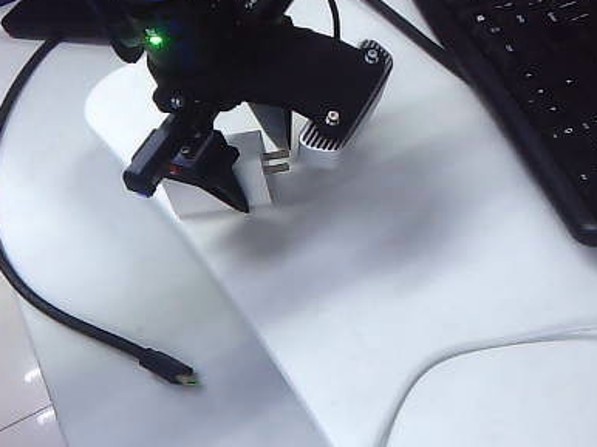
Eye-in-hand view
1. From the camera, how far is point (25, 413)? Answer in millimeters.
about 1385mm
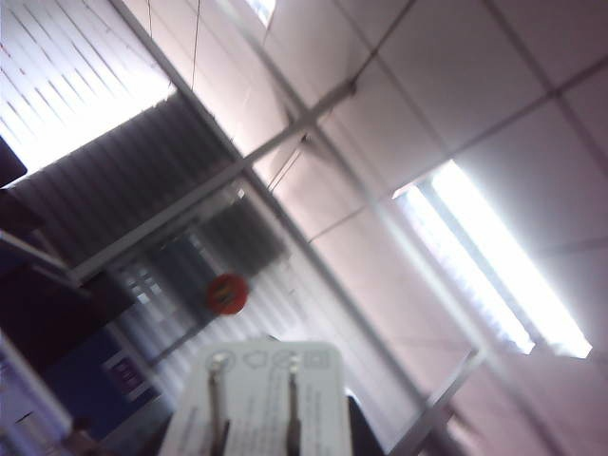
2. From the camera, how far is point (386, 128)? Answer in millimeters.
about 2288mm
